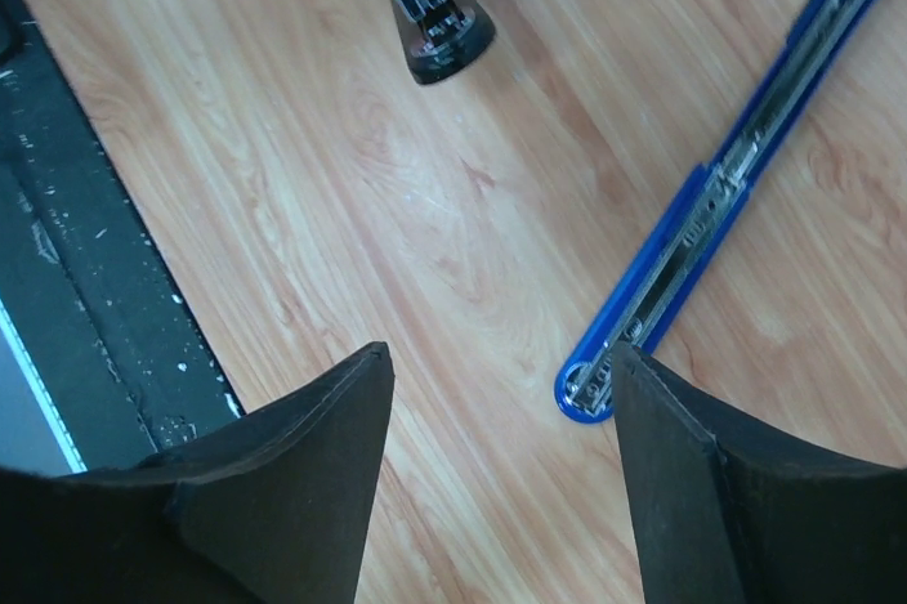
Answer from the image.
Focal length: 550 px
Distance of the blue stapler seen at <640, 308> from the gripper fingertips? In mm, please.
150
